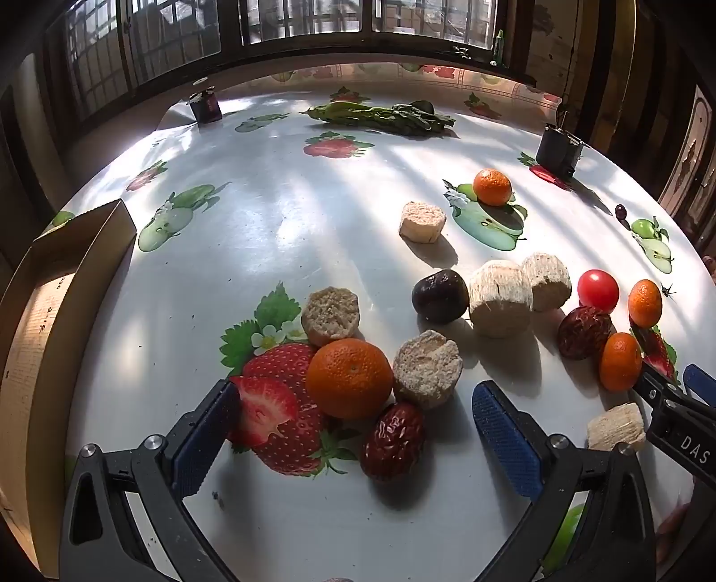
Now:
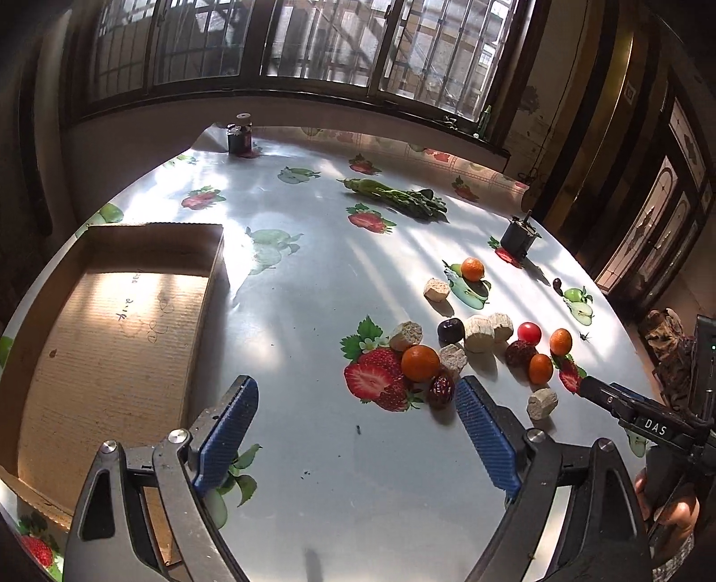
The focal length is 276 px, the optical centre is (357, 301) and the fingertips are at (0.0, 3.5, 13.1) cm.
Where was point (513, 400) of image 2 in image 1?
[565, 427]
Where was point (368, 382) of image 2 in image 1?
[251, 413]
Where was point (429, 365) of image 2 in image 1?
[357, 387]
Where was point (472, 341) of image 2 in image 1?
[484, 317]
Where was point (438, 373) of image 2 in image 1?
[387, 402]
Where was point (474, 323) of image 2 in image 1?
[487, 278]
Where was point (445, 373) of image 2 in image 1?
[405, 401]
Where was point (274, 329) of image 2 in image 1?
[147, 322]
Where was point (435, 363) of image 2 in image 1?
[374, 382]
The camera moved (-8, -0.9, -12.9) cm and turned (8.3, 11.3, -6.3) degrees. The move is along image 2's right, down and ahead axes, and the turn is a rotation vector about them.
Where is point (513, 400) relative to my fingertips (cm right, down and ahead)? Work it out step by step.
Match in image 1: (565, 427)
Lens distortion: too large to triangulate
Estimated depth ≈ 22.8 cm
Right of the camera ≈ 15.5 cm
Down from the camera ≈ 9.8 cm
From the fingertips = (right, down, depth) − fingertips = (15.5, 9.8, 22.8) − (0.0, 3.5, 13.1) = (15.5, 6.3, 9.7) cm
If I closed now, would that point be between the fingertips? no
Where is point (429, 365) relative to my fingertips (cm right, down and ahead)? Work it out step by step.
Match in image 1: (357, 387)
Lens distortion: small
Corrected for the turn = (357, 387) rotated by (-8.3, -11.3, 6.3) degrees = (288, 432)
Disparity in x = 288 − 429 = -141 px
Pixels from centre = 288 − 357 = -69 px
Depth = (focal length × move right − pixels from centre × move ahead) ÷ disparity = (276 × (-8) − (-69) × (-12.9)) ÷ (-141) = (-2208 − 890.1) ÷ (-141) = -3098.1 ÷ (-141) = 22.0 cm
Right of the camera ≈ 6.1 cm
Down from the camera ≈ 5.3 cm
From the fingertips = (right, down, depth) − fingertips = (6.1, 5.3, 22.0) − (0.0, 3.5, 13.1) = (6.1, 1.8, 8.9) cm
If I closed now, would that point be between the fingertips? no
